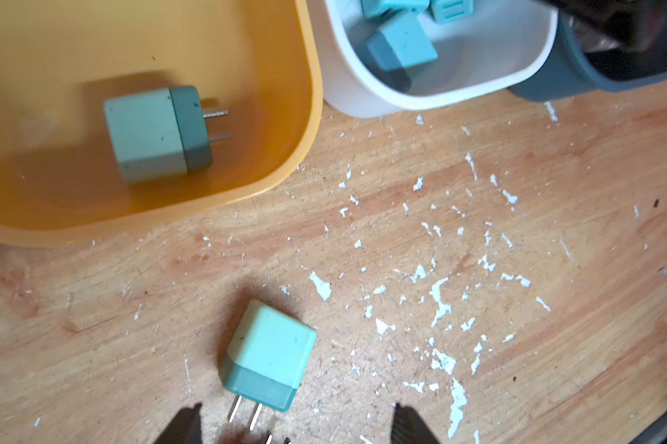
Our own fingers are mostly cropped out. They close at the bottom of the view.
Estimate the sideways and vertical offset of the yellow tray seen at [301, 69] from the gripper's line of sight. Answer in a sentence. -> Move the gripper 5 mm right and 67 mm up.
How far in front of the end effector tip, along its axis, is the yellow tray seen at [301, 69]? Tell me briefly. -> Roughly 126 mm ahead of the tips.
